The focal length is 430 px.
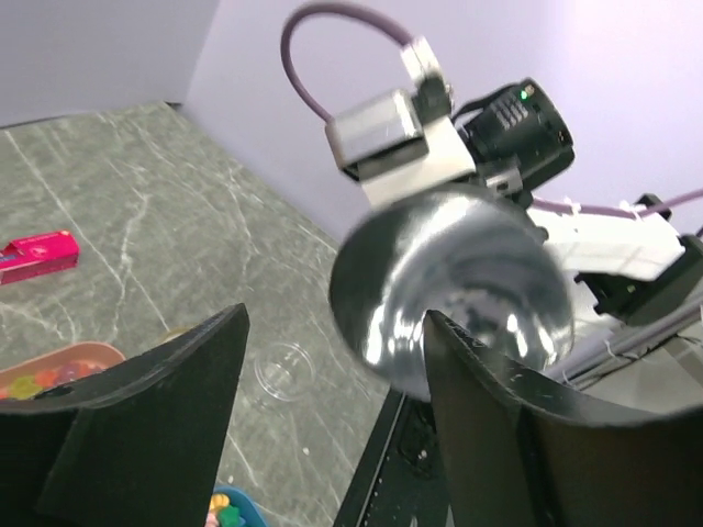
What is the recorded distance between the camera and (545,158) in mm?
280

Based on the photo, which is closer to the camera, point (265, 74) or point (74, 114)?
point (74, 114)

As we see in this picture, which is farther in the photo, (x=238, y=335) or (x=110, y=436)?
(x=238, y=335)

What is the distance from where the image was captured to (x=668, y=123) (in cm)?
65.0

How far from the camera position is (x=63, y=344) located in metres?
0.484

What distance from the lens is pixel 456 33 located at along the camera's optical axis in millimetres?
695

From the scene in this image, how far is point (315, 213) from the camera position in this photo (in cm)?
94.7

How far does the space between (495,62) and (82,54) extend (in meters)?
0.654

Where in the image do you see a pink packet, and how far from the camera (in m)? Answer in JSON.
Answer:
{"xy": [38, 251], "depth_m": 0.504}

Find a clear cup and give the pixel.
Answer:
(283, 373)

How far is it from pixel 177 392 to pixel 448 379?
6.5 centimetres

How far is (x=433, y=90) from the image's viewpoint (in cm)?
19.2

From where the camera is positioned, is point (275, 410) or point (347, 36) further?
point (347, 36)

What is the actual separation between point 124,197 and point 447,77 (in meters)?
0.566

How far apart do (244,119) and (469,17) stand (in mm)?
480

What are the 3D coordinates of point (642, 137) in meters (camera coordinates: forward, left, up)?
(0.670, -0.460, 0.203)

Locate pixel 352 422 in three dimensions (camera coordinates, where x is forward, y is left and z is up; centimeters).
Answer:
(62.9, -0.3, -22.9)

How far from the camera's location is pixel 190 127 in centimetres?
88.8

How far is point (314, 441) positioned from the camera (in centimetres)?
57.6
